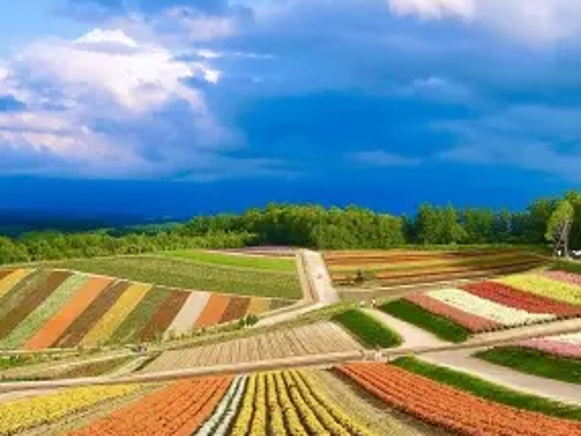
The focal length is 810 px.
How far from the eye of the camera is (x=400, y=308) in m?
74.6

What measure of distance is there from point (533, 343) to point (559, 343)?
5.69 ft

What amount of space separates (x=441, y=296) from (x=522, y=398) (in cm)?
3868

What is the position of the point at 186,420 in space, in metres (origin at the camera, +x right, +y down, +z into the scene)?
(-4.21, 8.23, 31.99)

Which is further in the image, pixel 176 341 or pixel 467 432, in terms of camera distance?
pixel 176 341

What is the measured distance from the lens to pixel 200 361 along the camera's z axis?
5934cm

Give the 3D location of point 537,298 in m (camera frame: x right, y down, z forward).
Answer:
(19.80, 6.70, 67.62)

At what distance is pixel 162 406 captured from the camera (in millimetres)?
35532

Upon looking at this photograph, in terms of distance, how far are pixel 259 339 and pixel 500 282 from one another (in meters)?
23.8

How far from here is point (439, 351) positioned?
182 ft

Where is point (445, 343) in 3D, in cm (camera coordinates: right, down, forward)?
(1101, 914, 5912)

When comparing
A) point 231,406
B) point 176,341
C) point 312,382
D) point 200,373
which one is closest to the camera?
point 231,406

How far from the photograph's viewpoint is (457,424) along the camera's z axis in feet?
97.6

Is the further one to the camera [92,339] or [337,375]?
[92,339]

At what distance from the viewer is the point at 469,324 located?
6117 centimetres

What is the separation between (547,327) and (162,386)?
93.2ft

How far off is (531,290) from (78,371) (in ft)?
127

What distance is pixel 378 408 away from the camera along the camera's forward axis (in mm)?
36439

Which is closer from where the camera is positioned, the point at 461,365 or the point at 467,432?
the point at 467,432

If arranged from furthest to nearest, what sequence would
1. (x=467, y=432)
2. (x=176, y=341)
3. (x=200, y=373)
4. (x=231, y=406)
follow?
(x=176, y=341), (x=200, y=373), (x=231, y=406), (x=467, y=432)

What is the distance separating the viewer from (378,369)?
4815 centimetres

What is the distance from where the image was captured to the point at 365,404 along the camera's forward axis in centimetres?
3771

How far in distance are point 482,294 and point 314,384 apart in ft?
104
